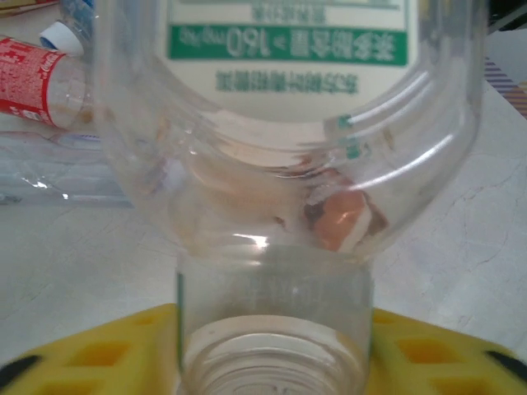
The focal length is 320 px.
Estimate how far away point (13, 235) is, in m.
0.25
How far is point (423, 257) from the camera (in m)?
0.32
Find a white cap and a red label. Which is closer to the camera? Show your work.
White cap: at (58, 37), depth ≈ 28.0 cm
Red label: at (28, 65), depth ≈ 24.4 cm
Compare the depths: 24.4 < 28.0
Closer to the camera: red label
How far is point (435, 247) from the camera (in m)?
0.33
